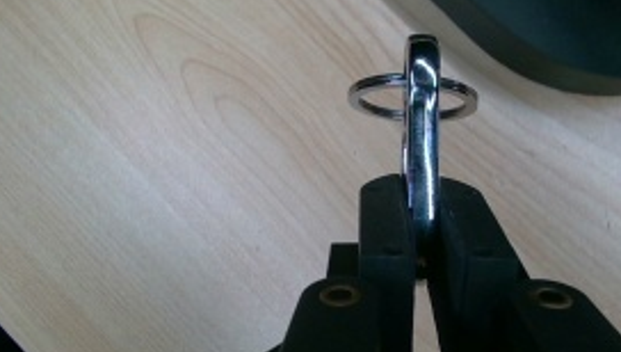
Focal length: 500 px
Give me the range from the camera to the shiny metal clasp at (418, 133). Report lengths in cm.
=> 8.5cm.
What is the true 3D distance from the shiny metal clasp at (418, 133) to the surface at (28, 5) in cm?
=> 22.1cm.
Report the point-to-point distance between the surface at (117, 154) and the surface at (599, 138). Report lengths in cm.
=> 20.2cm.
